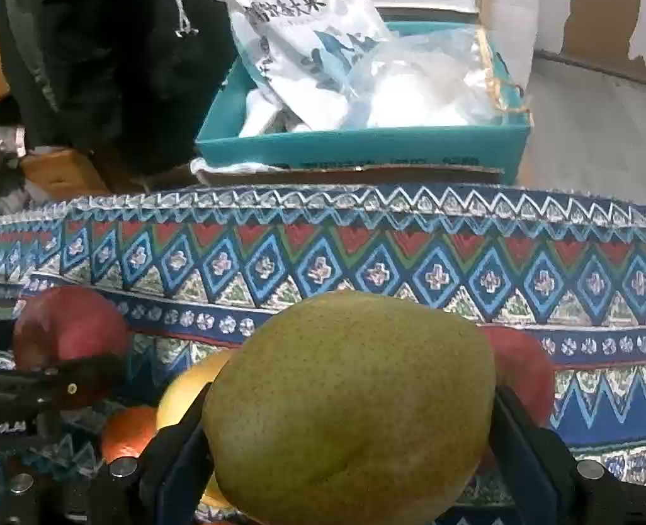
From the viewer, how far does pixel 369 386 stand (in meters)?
0.082

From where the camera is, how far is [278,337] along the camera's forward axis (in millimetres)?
95

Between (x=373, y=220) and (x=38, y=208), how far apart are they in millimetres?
368

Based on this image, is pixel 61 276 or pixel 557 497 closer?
pixel 557 497

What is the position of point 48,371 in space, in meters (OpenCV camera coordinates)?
(-0.122, 0.045, 0.135)

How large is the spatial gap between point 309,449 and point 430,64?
39.0cm

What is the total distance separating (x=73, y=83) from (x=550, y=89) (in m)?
1.250

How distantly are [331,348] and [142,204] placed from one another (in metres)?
0.268

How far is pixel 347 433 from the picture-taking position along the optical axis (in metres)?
0.078

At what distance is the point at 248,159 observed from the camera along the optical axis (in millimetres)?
398

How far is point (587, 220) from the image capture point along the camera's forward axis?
0.722 feet

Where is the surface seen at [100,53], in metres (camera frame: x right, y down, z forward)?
(-0.327, -0.304, 0.436)

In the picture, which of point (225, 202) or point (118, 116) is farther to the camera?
point (118, 116)

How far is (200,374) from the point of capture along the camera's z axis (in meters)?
0.168

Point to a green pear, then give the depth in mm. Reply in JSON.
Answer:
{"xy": [349, 417], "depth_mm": 79}

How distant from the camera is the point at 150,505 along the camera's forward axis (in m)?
0.063

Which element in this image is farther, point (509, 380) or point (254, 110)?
point (254, 110)

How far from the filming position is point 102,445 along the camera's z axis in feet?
0.565
